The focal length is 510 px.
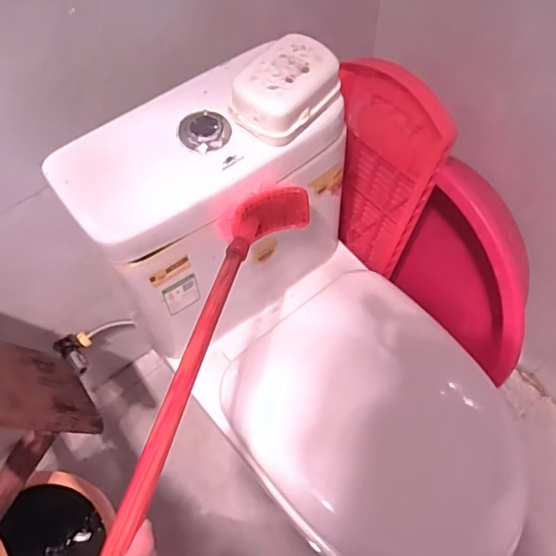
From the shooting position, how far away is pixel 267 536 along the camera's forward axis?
98.7 centimetres

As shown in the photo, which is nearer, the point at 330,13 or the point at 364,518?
the point at 364,518

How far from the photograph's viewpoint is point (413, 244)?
1098mm

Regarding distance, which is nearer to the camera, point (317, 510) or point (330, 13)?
point (317, 510)

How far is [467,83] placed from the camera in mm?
806

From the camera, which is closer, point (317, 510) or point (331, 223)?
point (317, 510)

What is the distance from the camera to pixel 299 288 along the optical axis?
2.768 ft

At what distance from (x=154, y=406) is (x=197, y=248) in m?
0.666

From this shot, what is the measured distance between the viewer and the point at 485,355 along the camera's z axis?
3.428 feet

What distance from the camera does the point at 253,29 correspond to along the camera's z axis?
698 millimetres

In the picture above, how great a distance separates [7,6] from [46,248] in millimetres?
349

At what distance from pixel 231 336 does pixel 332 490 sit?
268 millimetres

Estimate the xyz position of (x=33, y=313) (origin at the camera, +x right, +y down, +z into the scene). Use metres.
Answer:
(-0.407, 0.059, 0.858)

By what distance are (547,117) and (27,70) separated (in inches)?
27.20

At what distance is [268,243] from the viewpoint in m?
0.691

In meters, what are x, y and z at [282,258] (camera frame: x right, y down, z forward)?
(0.007, -0.030, 0.819)

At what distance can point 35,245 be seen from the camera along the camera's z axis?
2.480ft

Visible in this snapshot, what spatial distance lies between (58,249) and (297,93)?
1.504ft

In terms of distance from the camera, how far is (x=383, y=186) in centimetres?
86.4

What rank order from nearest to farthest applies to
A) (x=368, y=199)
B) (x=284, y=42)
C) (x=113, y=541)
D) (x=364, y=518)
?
(x=113, y=541)
(x=284, y=42)
(x=364, y=518)
(x=368, y=199)

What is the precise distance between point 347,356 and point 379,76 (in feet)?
1.351

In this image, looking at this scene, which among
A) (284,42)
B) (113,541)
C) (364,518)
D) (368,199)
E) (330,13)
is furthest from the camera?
(368,199)

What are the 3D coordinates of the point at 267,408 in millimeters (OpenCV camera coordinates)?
(-14, 175, 690)
